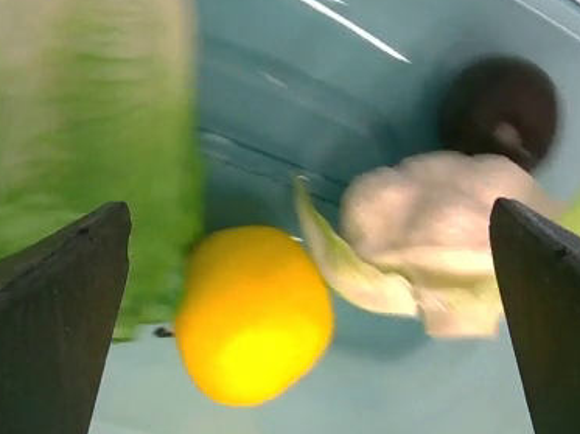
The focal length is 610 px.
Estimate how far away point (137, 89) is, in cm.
21.5
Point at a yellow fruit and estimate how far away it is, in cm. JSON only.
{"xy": [255, 313], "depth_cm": 25.0}
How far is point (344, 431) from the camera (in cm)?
35.7
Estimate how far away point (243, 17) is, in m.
0.31
